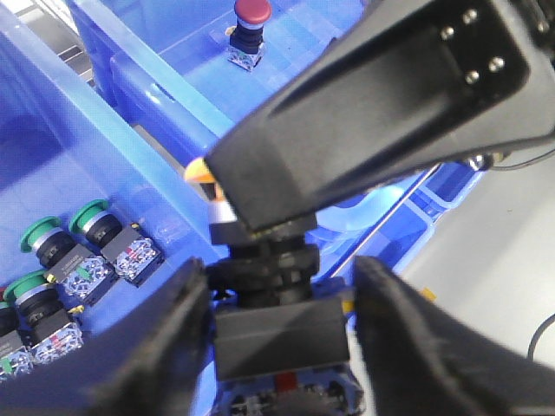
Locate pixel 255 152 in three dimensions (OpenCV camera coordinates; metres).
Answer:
(-0.005, -0.008, 0.090)

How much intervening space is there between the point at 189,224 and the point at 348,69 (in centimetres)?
16.9

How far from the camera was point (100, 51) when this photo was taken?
1.105ft

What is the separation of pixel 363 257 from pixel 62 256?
31.1cm

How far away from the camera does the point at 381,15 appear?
8.8 centimetres

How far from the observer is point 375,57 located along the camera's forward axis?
92 millimetres

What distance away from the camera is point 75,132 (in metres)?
0.316

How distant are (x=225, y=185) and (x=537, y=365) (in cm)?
6.5

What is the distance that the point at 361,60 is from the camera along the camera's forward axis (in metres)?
0.091

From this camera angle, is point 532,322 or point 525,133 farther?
point 532,322

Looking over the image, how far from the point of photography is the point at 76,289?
0.338 m

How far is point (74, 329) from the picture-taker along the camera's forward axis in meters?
0.326

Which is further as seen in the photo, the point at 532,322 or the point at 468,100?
the point at 532,322

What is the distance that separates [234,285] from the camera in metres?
0.105

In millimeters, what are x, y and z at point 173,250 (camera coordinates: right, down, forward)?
(-81, 48, 332)

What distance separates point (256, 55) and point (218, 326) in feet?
1.406

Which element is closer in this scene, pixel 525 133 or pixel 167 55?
pixel 525 133

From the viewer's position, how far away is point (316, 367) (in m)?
0.096

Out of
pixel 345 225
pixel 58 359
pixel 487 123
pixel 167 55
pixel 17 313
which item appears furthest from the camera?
pixel 167 55

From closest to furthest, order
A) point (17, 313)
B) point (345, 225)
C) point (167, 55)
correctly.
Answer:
point (345, 225) < point (17, 313) < point (167, 55)

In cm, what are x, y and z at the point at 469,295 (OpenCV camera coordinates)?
(55.4, 31.0, 123.9)

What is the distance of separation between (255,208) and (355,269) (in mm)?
34
